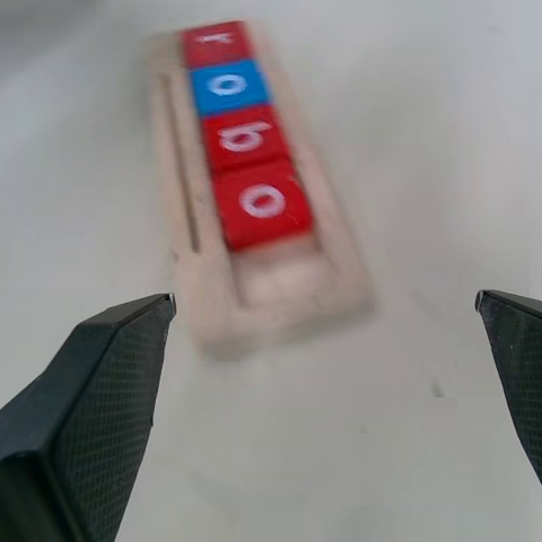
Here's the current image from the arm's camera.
the red block located at x=263, y=208 grasp width: 0.031 m
sensor-to-red block located at x=263, y=208 distance: 0.158 m
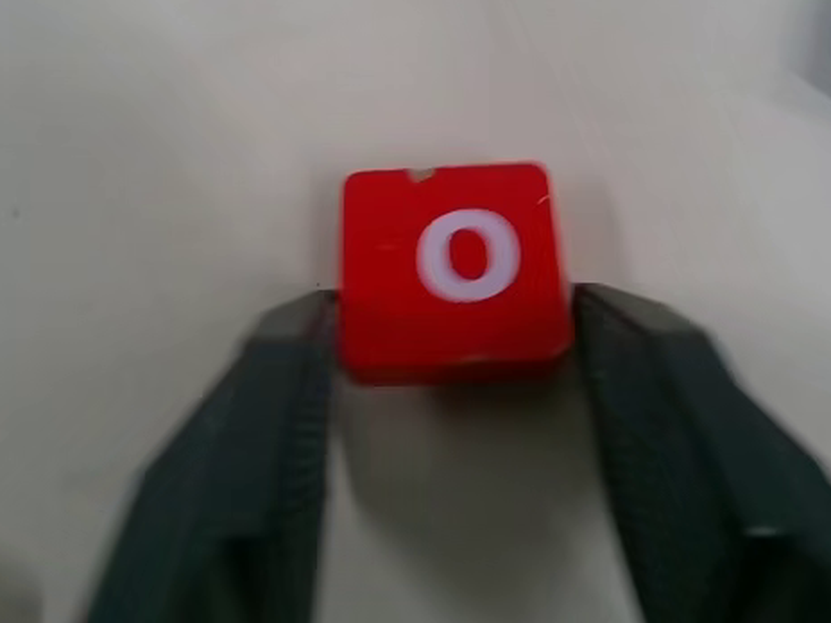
sensor-to-red block located at x=454, y=289 distance: 0.099 m
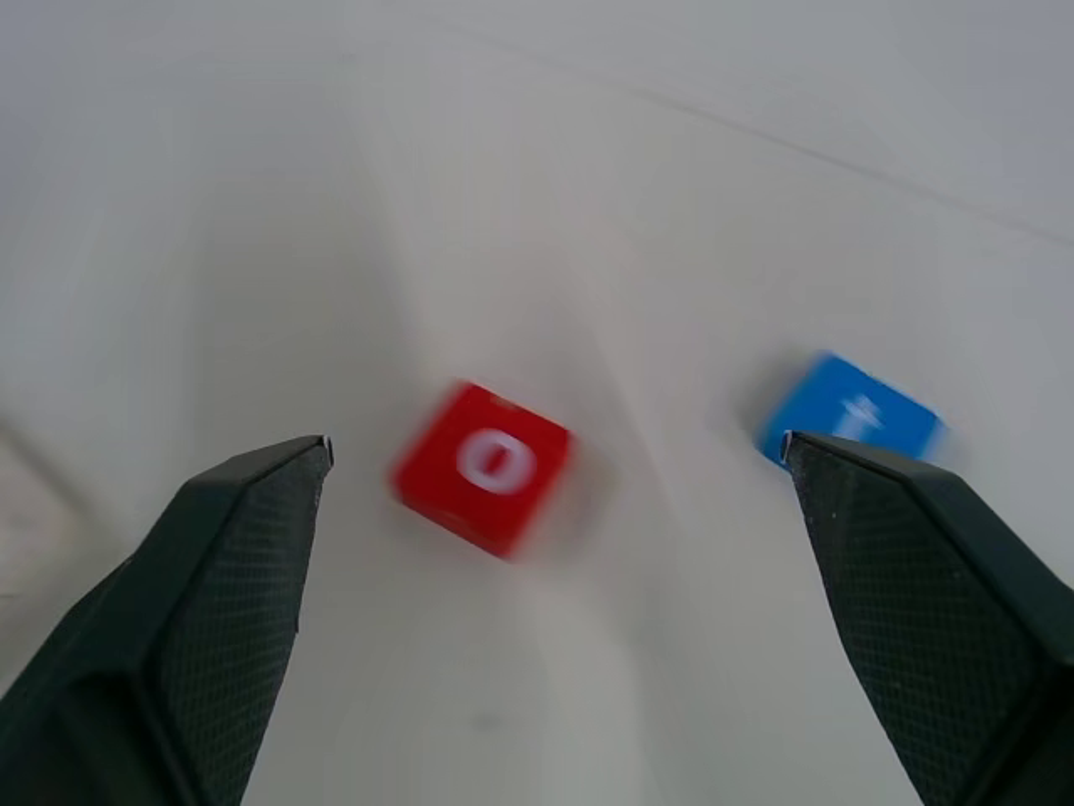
sensor-to-red block located at x=479, y=474 distance: 0.143 m
